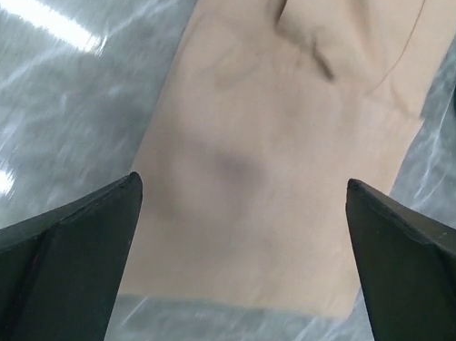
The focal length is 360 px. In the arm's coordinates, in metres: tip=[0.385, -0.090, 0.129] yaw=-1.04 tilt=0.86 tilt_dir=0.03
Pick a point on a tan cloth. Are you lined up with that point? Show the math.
Tan cloth: at (322, 29)
Where the gripper would land if it went straight down: (169, 144)
Gap right in the picture: about 0.115 m
Gap up in the picture: about 0.085 m
Picture right, in the arm's axes = (cos(yaw), sin(yaw)) = (cos(-1.04), sin(-1.04)) = (0.506, -0.862)
Picture up, in the arm's axes = (-sin(yaw), cos(yaw)) = (0.862, 0.506)
Move = gap right * picture right + gap up * picture up = 0.115 * (0.506, -0.862) + 0.085 * (0.862, 0.506) = (0.131, -0.056) m
Target = tip + move = (0.385, -0.090) + (0.131, -0.056) = (0.516, -0.146) m
Distance to move = sqrt(0.131^2 + (-0.056)^2) = 0.142 m
Lined up (within 0.02 m)? 0.142 >= 0.02, so no
